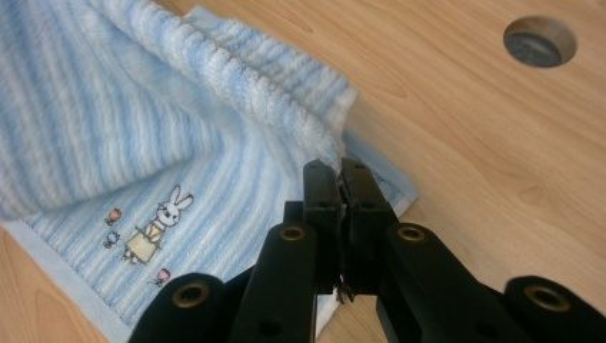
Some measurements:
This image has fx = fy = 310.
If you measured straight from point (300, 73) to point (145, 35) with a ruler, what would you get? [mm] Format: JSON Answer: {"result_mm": 88}
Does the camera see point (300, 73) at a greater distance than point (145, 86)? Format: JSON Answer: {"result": false}
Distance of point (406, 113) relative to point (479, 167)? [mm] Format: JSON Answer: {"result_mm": 62}
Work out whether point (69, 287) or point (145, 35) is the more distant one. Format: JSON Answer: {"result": "point (69, 287)"}
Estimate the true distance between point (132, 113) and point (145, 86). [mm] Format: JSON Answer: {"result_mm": 18}
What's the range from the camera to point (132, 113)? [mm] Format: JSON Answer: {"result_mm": 188}
